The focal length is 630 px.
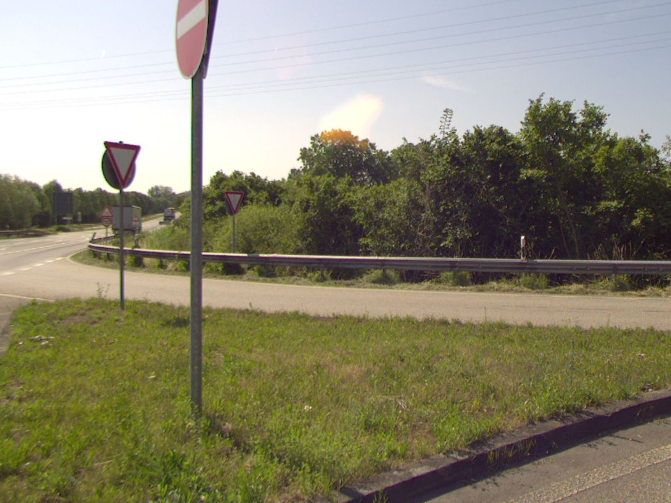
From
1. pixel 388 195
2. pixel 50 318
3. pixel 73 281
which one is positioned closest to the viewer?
pixel 50 318

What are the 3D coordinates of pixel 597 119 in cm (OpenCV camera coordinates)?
(871, -421, 2027)

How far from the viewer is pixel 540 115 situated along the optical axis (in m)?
20.7

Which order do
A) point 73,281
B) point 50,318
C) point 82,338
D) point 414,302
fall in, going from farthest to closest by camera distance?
point 73,281 > point 414,302 > point 50,318 > point 82,338

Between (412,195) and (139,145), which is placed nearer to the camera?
(139,145)

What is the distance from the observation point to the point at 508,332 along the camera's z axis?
837 centimetres

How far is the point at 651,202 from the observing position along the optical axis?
20.6m

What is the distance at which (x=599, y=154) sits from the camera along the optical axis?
22.5 m

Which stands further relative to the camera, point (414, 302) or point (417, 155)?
point (417, 155)

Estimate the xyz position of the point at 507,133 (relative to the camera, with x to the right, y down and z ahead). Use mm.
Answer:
(6127, -4014, 21929)

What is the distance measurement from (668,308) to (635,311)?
80 cm

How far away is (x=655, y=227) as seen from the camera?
20975 mm

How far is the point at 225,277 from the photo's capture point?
64.3 feet

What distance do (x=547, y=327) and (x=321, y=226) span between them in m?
20.5

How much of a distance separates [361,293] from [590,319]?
576 cm

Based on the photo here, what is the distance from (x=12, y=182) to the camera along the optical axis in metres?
77.7

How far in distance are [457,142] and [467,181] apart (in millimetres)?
1952

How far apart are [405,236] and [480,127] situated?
4.92 meters

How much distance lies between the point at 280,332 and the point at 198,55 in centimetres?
462

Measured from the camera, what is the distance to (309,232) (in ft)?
93.1

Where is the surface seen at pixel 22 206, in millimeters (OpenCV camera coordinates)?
(-37583, -5283, 80067)

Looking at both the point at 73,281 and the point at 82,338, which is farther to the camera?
the point at 73,281

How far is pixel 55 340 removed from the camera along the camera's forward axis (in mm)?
7879
